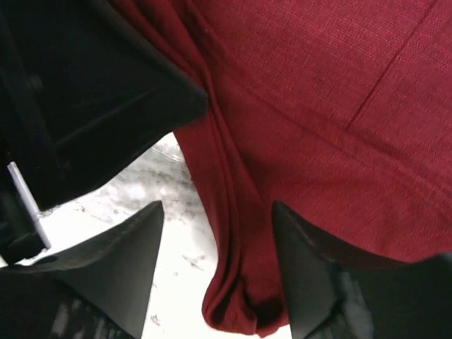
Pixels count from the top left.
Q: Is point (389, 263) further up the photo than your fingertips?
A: no
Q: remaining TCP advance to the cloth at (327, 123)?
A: around 1.3 in
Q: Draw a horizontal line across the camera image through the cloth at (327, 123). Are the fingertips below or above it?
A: below
